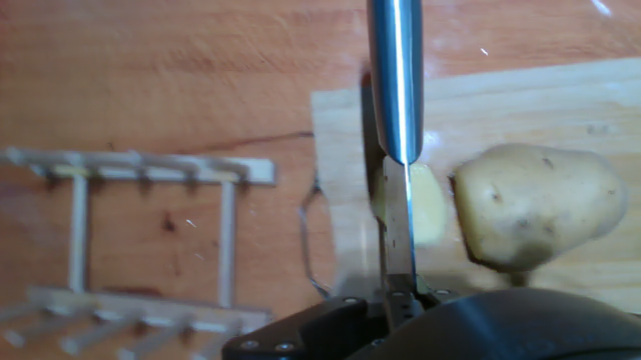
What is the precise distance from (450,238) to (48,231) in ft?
1.153

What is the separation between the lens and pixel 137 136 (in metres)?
0.404

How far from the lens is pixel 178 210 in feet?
1.303

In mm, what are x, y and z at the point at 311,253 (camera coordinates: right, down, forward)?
(-13, 60, 381)

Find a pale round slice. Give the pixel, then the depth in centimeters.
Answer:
(429, 204), 33.8 centimeters

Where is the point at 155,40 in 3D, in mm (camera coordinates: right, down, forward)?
(-153, -126, 406)

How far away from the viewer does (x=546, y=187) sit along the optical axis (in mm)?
292

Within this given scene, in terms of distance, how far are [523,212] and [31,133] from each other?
42.0 cm

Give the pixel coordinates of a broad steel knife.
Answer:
(395, 100)

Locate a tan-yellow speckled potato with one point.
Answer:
(537,204)

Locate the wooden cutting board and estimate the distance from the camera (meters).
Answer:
[520,95], 0.353 meters

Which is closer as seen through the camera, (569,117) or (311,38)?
(569,117)

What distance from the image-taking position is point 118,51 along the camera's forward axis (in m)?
0.409

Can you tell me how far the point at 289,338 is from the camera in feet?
0.384

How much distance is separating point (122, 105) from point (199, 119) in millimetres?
73

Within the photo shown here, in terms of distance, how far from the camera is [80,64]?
41.3cm

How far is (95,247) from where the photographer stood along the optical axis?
404 millimetres

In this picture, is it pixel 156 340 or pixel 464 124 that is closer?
pixel 156 340

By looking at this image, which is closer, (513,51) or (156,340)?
(156,340)

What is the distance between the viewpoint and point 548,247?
29.5 centimetres
